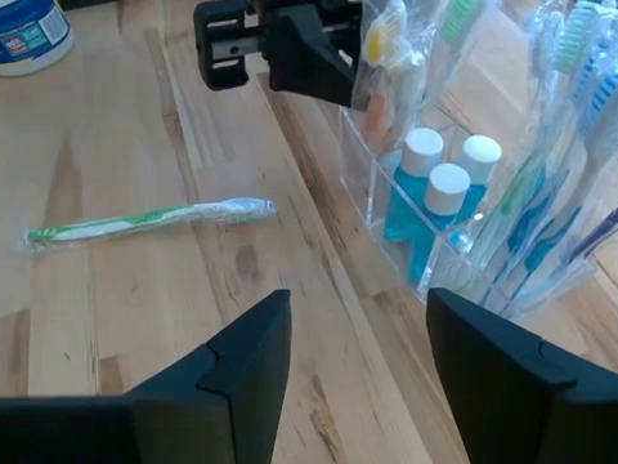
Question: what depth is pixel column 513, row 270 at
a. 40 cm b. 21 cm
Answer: b

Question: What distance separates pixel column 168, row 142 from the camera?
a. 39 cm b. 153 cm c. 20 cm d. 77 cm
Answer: a

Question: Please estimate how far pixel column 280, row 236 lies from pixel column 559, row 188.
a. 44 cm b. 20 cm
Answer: b

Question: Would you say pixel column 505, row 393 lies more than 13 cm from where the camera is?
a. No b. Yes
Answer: a

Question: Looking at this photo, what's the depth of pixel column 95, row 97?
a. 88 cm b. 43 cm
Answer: b

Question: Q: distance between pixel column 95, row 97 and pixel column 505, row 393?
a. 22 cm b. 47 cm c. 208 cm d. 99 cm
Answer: b

